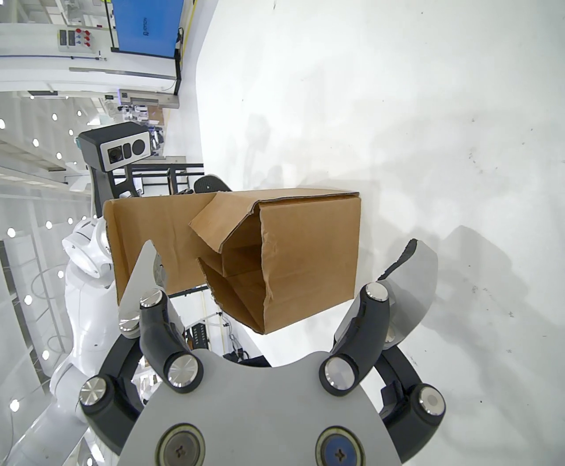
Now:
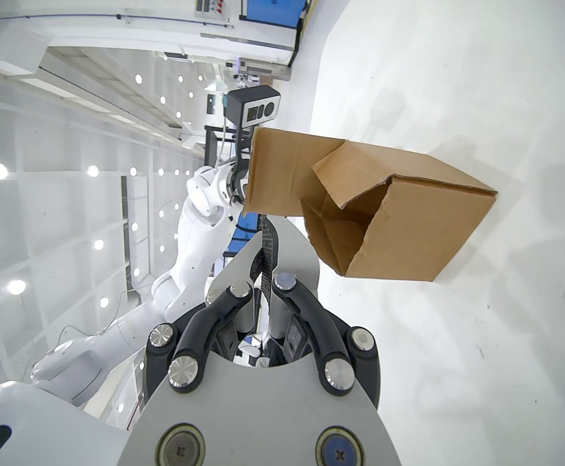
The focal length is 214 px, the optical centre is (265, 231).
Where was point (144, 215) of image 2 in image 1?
[38, 282]
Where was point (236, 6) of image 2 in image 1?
[106, 38]
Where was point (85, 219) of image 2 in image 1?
out of view
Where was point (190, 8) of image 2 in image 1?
[52, 43]
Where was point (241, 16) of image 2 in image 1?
[113, 49]
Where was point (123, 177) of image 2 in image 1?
[1, 242]
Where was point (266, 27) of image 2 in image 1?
[146, 55]
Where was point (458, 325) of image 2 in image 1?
hidden
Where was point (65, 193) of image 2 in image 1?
out of view
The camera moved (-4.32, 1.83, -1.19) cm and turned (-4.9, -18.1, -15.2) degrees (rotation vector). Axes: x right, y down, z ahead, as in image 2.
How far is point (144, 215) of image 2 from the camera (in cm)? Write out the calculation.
In image 1: (38, 282)
Lens distortion: small
With the camera's turn undone = (38, 282) rotated by (4.9, 18.1, 15.2) degrees = (147, 214)
Shift in x = 147 - 144 = 3 px, too small to triangulate
Estimated depth ≈ 507.9 cm
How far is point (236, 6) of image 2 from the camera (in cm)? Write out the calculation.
In image 1: (106, 38)
Lens distortion: too large to triangulate
Estimated depth ≈ 304.3 cm
